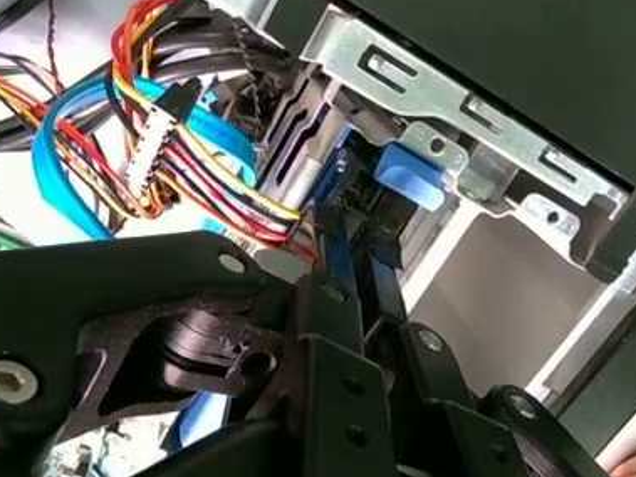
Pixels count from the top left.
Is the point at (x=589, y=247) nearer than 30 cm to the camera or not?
yes

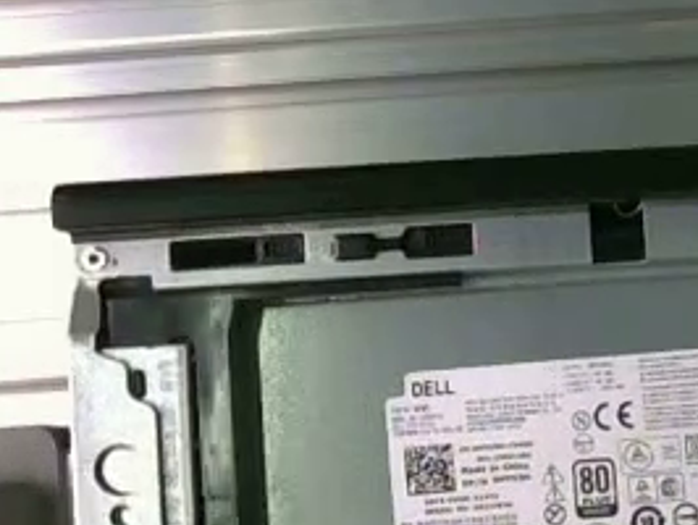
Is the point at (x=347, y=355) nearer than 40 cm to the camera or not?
yes

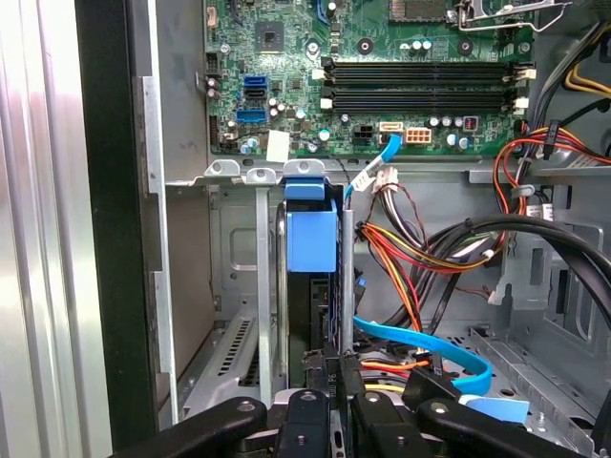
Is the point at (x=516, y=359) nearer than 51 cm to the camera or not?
yes

